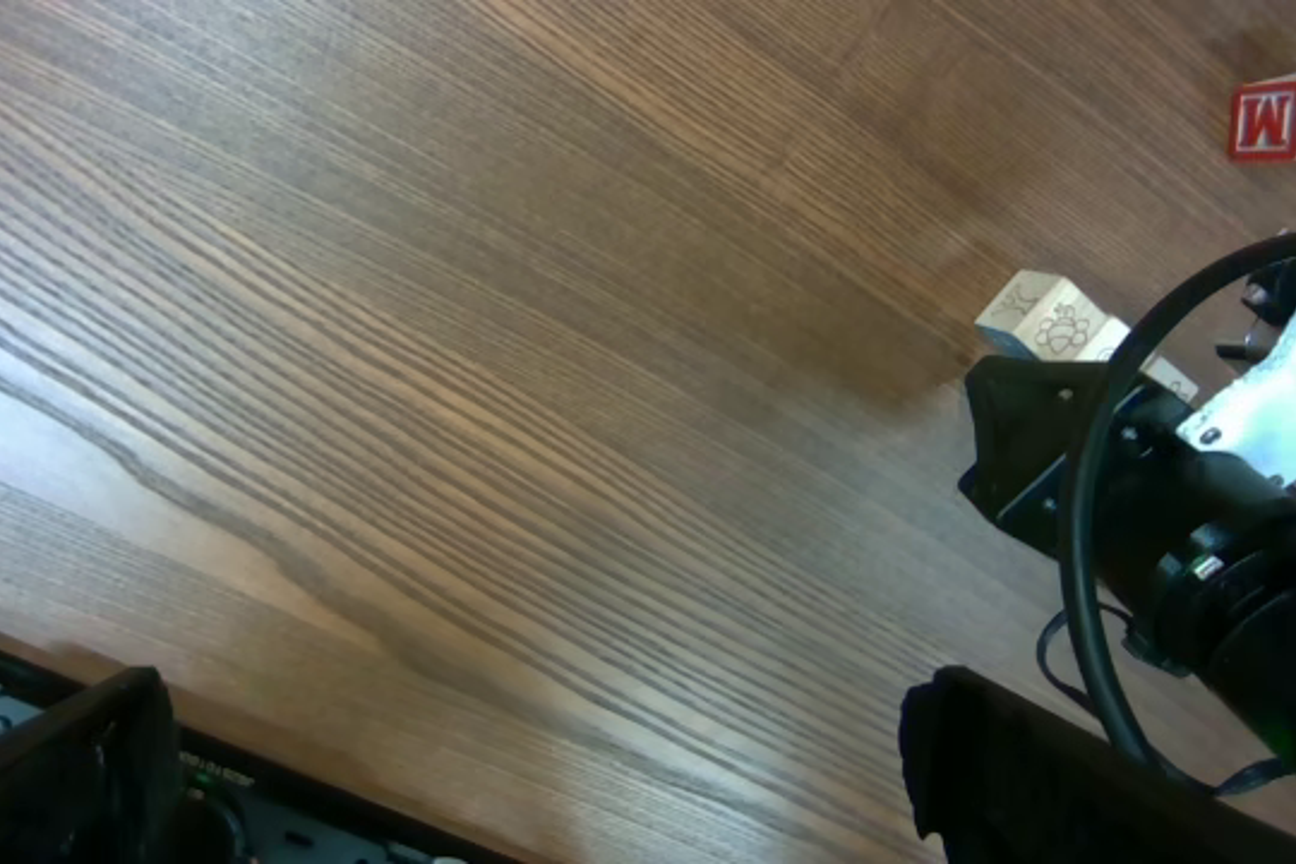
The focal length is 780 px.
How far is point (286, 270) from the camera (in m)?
0.32
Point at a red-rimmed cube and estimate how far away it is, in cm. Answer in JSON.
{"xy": [1275, 130], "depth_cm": 31.5}
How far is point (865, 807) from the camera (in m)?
0.43
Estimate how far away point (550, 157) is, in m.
0.32
